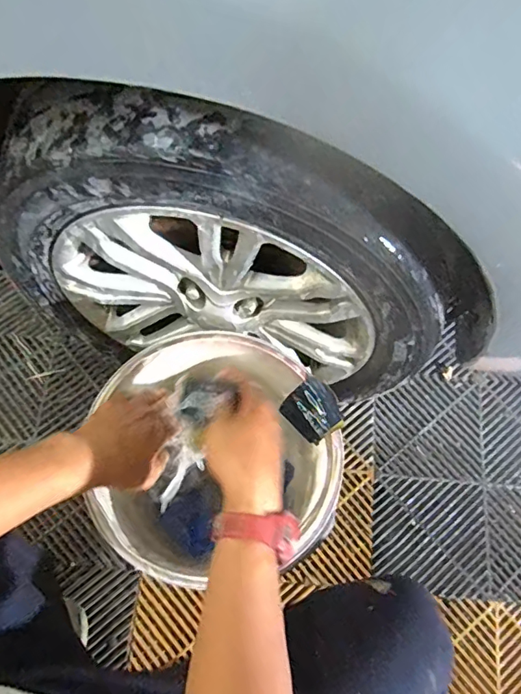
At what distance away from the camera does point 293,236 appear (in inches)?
18.36

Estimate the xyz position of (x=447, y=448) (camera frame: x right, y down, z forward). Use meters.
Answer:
(0.345, 0.189, 0.891)

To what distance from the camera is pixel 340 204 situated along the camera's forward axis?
43.9 centimetres

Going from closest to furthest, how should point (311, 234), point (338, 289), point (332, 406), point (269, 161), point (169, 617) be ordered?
point (269, 161), point (311, 234), point (338, 289), point (332, 406), point (169, 617)

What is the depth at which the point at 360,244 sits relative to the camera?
0.46 metres

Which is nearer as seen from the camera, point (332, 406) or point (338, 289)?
point (338, 289)

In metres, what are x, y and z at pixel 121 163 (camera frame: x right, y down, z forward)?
(-0.114, -0.148, 0.440)

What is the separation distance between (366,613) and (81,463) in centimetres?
33.0

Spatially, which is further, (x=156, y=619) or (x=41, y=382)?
(x=41, y=382)

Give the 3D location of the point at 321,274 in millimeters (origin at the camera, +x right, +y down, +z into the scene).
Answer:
(64, -72, 531)

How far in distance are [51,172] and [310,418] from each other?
37.1 centimetres

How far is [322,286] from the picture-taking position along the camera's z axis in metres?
0.54

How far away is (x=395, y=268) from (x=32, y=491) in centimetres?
38.8

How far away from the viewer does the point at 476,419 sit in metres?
0.91

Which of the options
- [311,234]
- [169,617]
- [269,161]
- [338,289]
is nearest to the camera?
[269,161]

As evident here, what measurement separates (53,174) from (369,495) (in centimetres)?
67.2

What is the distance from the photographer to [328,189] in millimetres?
431

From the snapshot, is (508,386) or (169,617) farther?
(508,386)

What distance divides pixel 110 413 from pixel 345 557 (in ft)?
1.65

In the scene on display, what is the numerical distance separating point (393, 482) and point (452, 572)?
17.8 centimetres

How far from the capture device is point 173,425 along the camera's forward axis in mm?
570

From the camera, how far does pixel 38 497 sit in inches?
17.15

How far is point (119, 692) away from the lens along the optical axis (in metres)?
0.44
